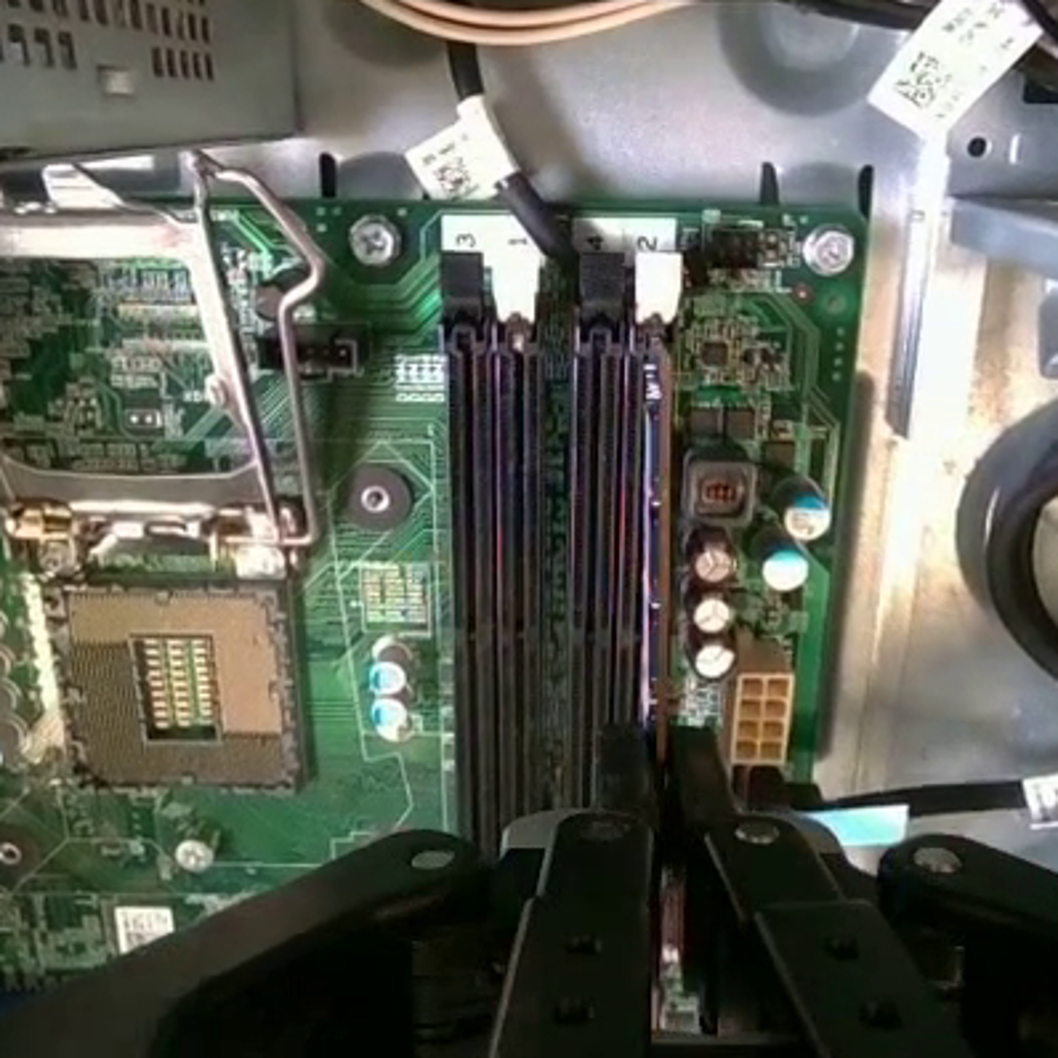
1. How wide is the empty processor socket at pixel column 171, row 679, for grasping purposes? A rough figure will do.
0.04 meters.
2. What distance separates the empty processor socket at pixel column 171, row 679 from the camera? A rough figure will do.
0.19 meters.
